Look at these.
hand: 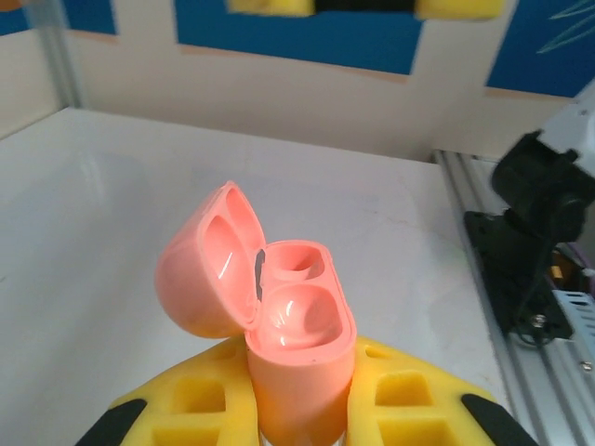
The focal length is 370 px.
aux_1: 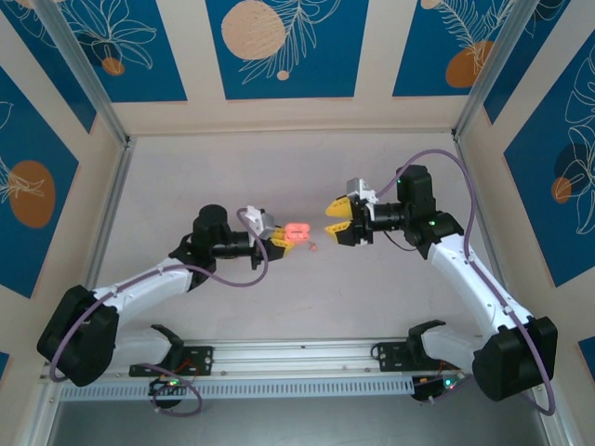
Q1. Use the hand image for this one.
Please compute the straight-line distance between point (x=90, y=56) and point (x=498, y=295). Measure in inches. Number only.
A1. 30.9

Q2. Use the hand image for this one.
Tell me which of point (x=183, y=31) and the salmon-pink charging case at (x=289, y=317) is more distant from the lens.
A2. point (x=183, y=31)

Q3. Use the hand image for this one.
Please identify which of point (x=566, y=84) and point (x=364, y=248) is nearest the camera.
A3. point (x=364, y=248)

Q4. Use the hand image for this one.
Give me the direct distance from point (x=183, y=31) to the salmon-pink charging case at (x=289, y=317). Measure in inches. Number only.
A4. 27.1

